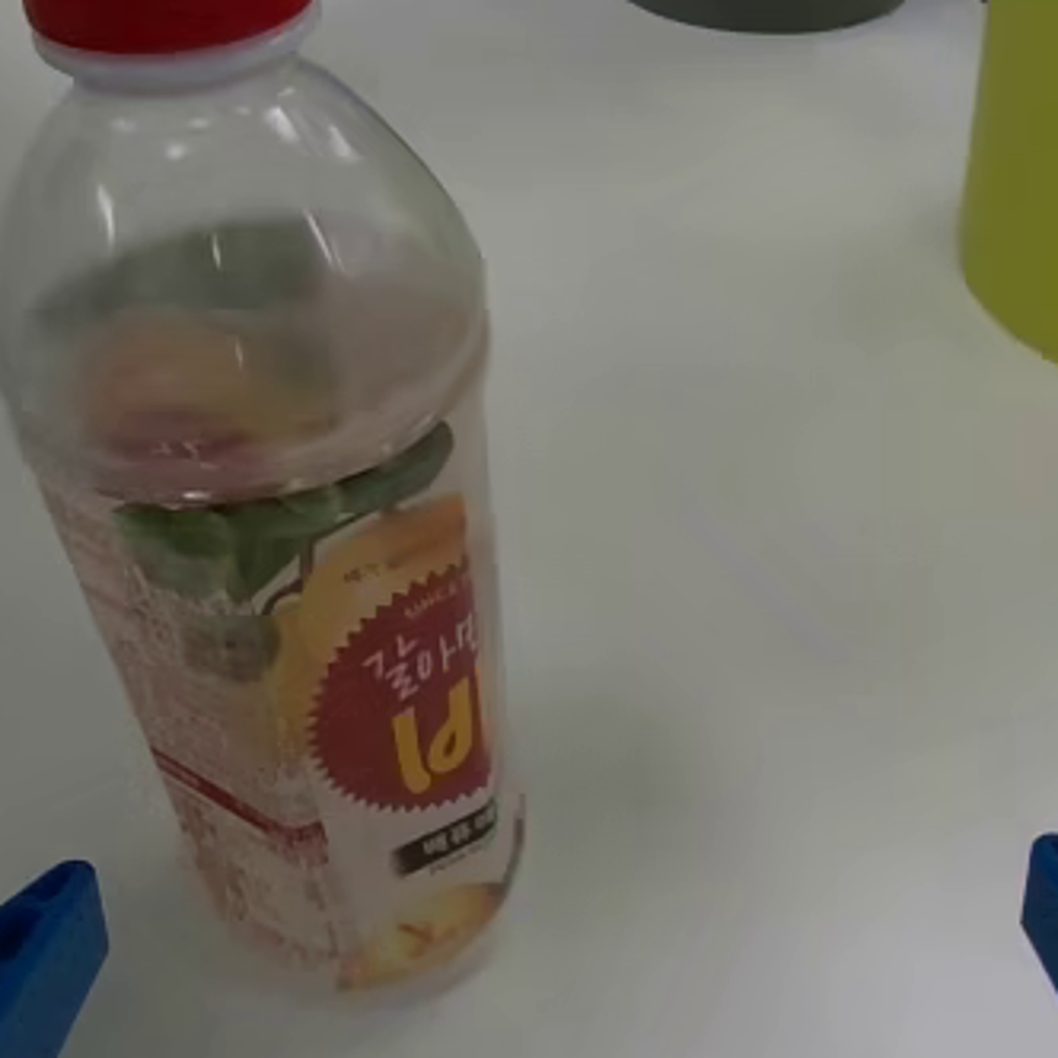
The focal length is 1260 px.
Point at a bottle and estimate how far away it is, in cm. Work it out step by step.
Position in the image: (246, 368)
Edge pixels: (5, 394), (482, 360)
Span in pixels = √((482 - 5)² + (394 - 360)²) = 478 px
Real span ≈ 6.1 cm
Depth = focal length · real span / span in pixels = 1260 · 6.1 / 478 = 16.1 cm
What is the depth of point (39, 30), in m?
0.13
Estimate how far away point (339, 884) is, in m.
0.22
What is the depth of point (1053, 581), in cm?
33.5
